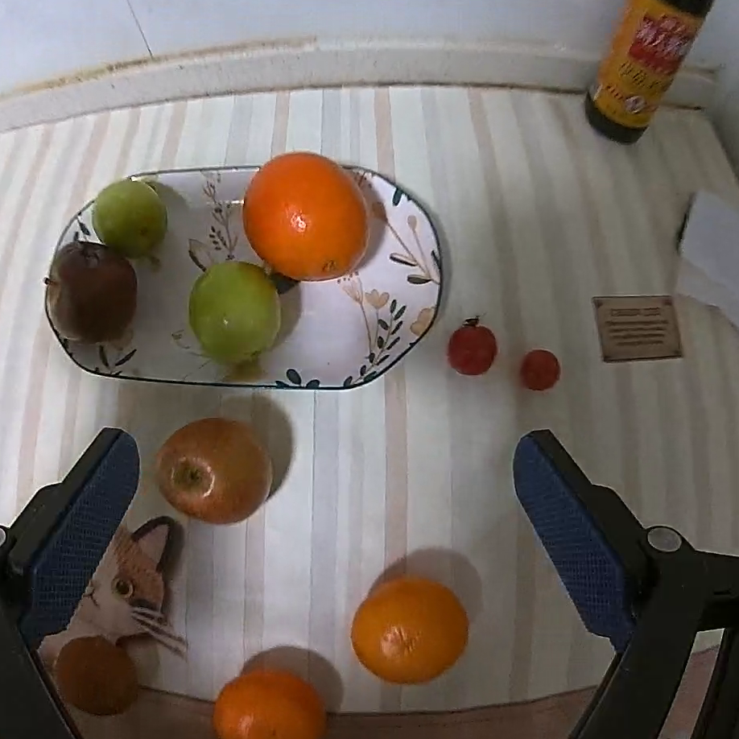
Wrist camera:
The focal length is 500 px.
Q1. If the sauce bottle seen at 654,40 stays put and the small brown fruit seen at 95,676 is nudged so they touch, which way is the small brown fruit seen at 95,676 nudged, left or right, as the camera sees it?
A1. Right

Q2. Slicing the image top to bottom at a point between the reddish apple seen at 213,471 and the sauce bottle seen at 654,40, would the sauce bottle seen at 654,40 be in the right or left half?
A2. Right

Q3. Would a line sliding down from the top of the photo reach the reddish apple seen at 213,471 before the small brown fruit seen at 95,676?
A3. Yes

